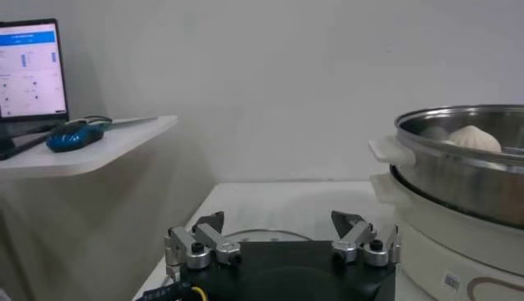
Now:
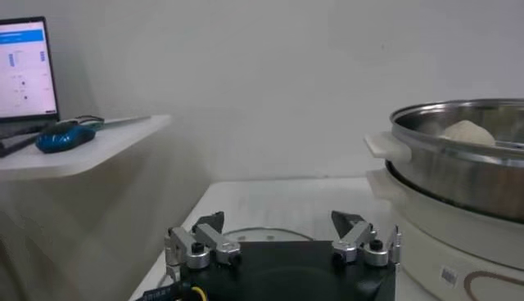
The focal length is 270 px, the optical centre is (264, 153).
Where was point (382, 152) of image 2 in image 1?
[387, 157]
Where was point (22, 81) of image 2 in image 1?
[33, 81]
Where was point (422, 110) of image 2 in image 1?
[427, 114]
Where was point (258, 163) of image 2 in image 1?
[262, 165]
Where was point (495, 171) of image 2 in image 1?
[500, 177]
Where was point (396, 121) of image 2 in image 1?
[401, 126]
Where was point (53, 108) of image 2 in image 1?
[63, 108]
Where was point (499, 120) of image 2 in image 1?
[505, 126]
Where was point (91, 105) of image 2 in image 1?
[99, 106]
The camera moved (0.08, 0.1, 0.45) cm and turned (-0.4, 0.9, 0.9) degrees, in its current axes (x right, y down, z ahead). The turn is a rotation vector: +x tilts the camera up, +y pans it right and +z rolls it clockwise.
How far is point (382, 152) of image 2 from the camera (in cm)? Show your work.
In image 1: (387, 157)
Lens distortion: small
Without the rotation = (387, 157) rotated by (0.4, -0.9, -0.9) degrees = (382, 153)
Disparity in y = 153 - 152 = 1 px, too small to triangulate
Estimated depth ≈ 34.2 cm
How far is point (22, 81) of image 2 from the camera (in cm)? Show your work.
In image 1: (33, 81)
Lens distortion: small
Without the rotation = (33, 81) rotated by (0.4, -0.9, -0.9) degrees = (24, 82)
Disparity in x = 24 - 22 = 2 px, too small to triangulate
Estimated depth ≈ 64.9 cm
